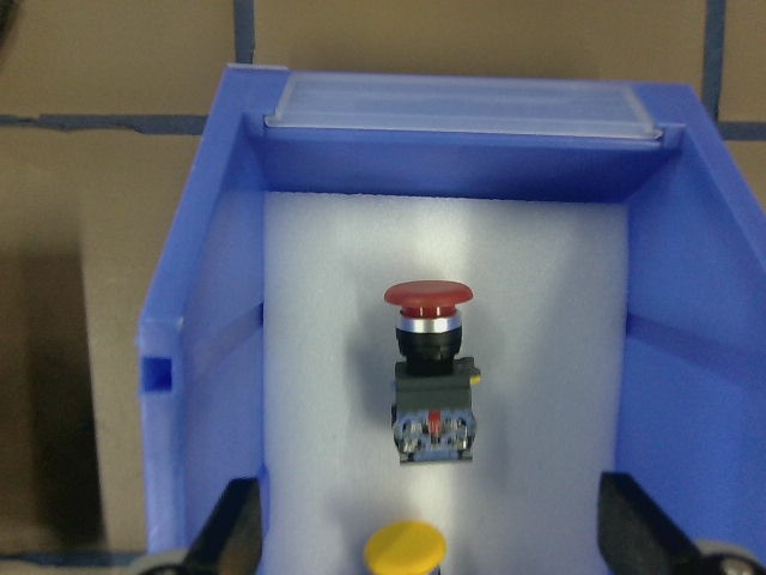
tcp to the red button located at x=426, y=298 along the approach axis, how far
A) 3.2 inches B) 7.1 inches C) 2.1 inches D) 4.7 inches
A

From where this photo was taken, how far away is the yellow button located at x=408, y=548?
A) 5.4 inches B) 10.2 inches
B

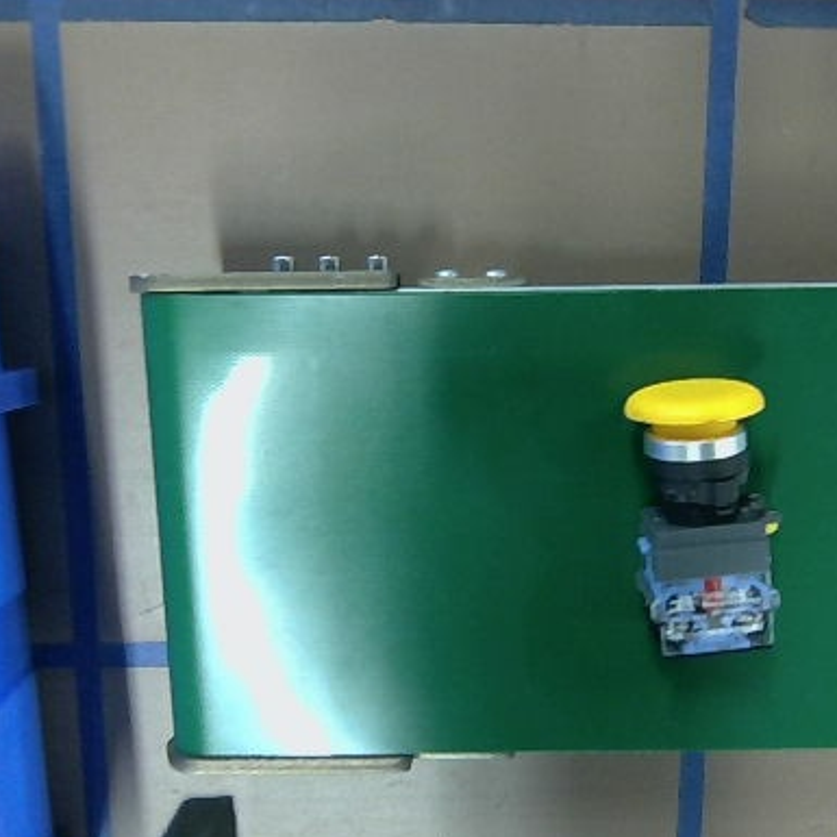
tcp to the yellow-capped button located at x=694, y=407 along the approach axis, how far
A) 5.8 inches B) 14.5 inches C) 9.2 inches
A

